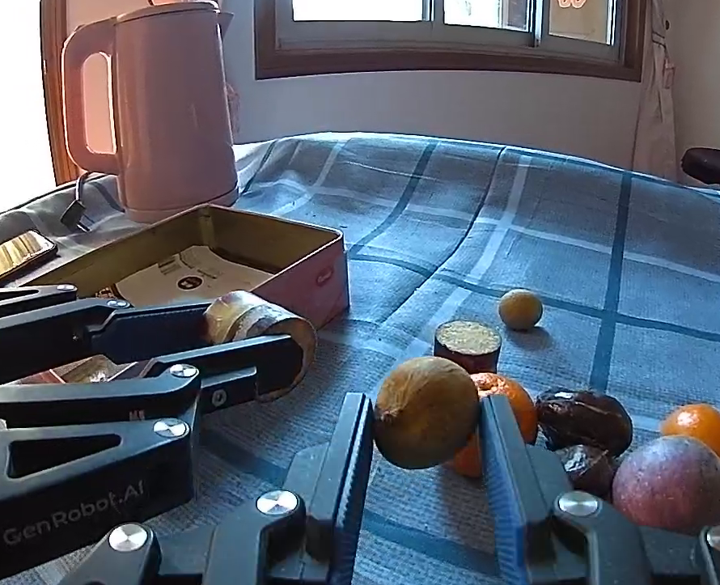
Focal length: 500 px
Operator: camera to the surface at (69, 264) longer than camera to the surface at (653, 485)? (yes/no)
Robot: yes
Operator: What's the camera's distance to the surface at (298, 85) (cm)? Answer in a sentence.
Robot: I'd estimate 125.8 centimetres.
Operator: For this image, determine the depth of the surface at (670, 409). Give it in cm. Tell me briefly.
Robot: Close to 22.1 centimetres.
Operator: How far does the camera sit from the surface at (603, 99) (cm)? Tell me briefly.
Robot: Approximately 191.6 centimetres.
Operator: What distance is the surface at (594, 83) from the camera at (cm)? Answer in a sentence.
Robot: It's roughly 184.3 centimetres from the lens.
